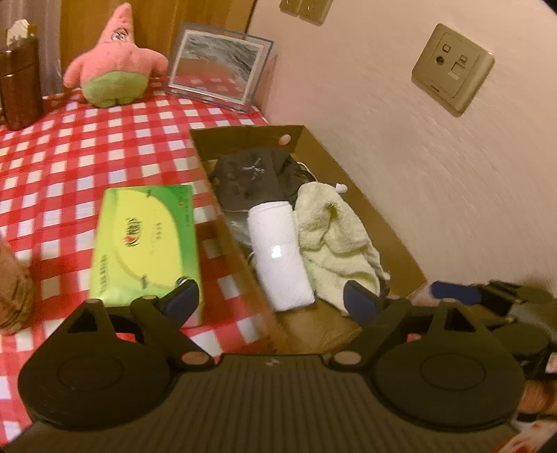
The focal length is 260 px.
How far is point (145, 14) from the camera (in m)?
0.421
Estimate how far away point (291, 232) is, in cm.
28.5
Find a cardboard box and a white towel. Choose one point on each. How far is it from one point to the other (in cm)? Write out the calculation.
Cardboard box: pixel (316, 329), depth ≈ 28.4 cm
White towel: pixel (279, 265), depth ≈ 27.0 cm
Offset in the image plane ≈ 9.3 cm
Depth offset = 28.4 - 27.0 = 1.4 cm
Total distance = sqrt(offset in the image plane^2 + depth offset^2) = sqrt(9.3^2 + 1.4^2) = 9.4 cm
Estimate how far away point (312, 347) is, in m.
0.268
